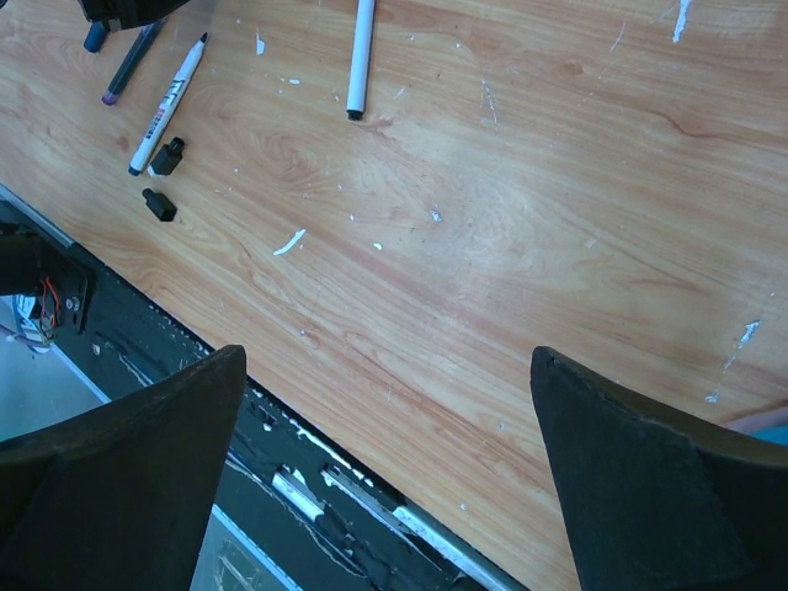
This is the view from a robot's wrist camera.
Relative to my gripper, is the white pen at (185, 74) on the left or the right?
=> left
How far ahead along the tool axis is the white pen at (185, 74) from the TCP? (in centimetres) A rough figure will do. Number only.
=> 28
